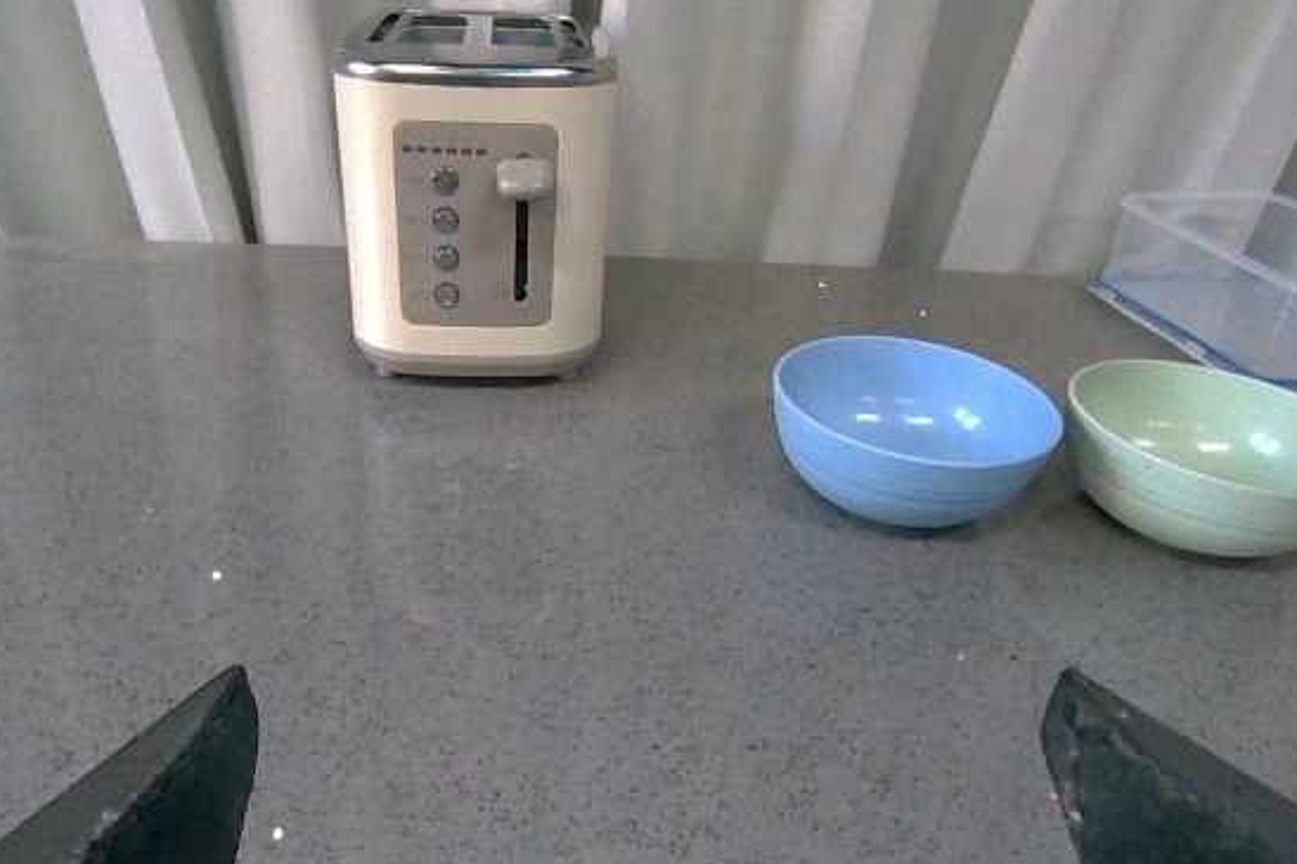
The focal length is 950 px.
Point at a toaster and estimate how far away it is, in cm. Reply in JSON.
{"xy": [476, 117], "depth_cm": 48.0}
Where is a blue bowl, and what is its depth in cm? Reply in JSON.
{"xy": [914, 432], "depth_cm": 50.8}
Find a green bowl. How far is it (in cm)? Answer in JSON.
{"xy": [1165, 479], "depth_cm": 41.8}
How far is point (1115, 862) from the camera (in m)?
0.089
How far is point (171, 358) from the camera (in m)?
0.604
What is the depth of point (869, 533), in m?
0.454
